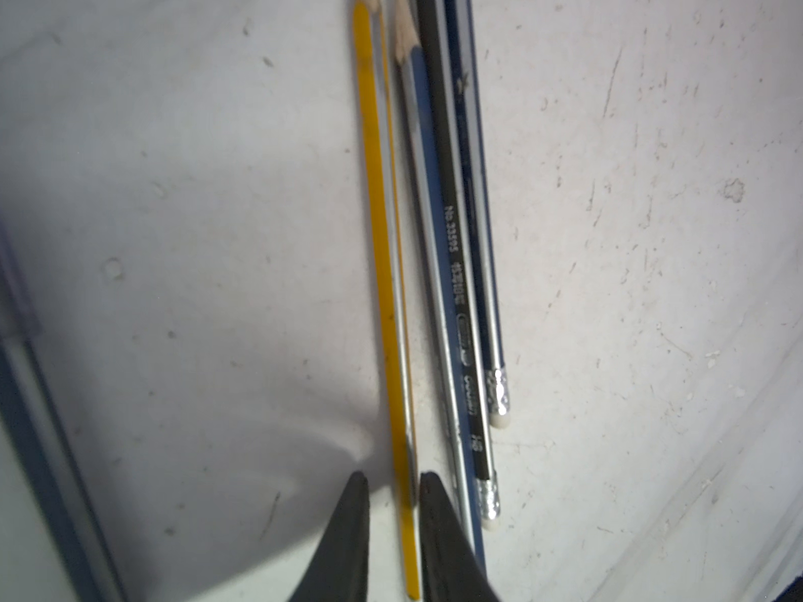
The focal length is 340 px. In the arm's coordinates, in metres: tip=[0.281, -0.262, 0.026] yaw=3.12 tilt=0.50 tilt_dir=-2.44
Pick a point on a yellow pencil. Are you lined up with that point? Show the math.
Yellow pencil: pixel (384, 287)
Going straight down, the gripper lands at: (390, 475)
Offset right in the picture ≈ -0.002 m
Offset up in the picture ≈ 0.053 m
Picture right, in the arm's axes = (cos(yaw), sin(yaw)) = (cos(3.12), sin(3.12)) = (-1.000, 0.022)
Picture up, in the arm's axes = (-sin(yaw), cos(yaw)) = (-0.022, -1.000)
Move = offset right × picture right + offset up × picture up = -0.002 × (-1.000, 0.022) + 0.053 × (-0.022, -1.000) = (0.001, -0.053) m
New position = tip + move = (0.281, -0.262) + (0.001, -0.053) = (0.282, -0.315) m
Distance to move = √(0.001² + (-0.053)²) = 0.053 m
Lined up (within 0.02 m)? 0.053 ≥ 0.02, so no
